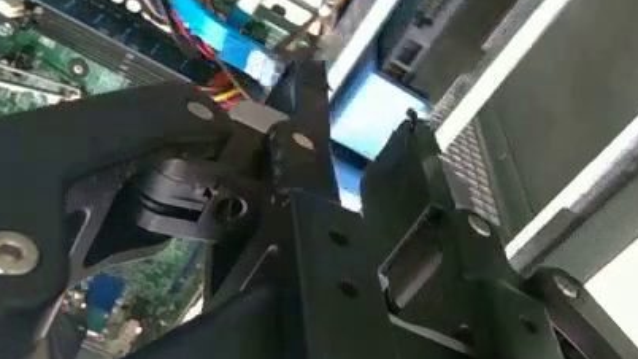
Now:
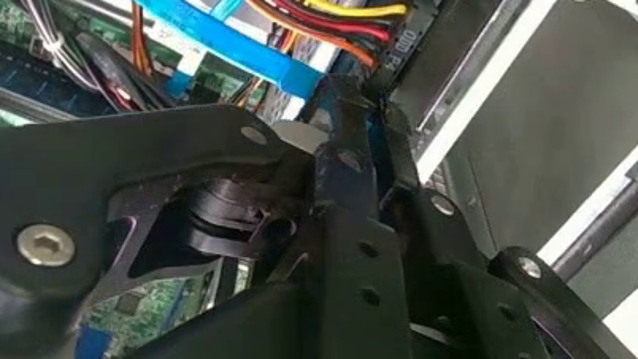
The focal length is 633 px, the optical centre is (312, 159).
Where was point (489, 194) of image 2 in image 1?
[521, 149]
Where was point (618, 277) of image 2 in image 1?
out of view
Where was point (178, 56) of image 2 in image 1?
out of view
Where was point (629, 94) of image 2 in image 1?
out of view
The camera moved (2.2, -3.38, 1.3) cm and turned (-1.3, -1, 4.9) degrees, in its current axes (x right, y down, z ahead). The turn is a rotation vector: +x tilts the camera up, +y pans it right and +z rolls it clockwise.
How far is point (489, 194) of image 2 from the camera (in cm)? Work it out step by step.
In image 1: (521, 149)
Lens distortion: small
Without the rotation = (521, 149) rotated by (1.3, 1, -4.9) degrees = (531, 116)
Parallax in y = 116 - 194 = -78 px
Pixels from centre = 116 - 159 = -43 px
Depth = (focal length * move down - pixels from centre * move ahead) / parallax = (633 * (-3.38) - (-43) * 1.3) / (-78) = (-2139.54 - (-55.9)) / (-78) = -2083.64 / (-78) = 26.7 cm
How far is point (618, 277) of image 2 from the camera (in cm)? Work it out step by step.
In image 1: out of view, so can't triangulate
Estimated depth ≈ 16.8 cm
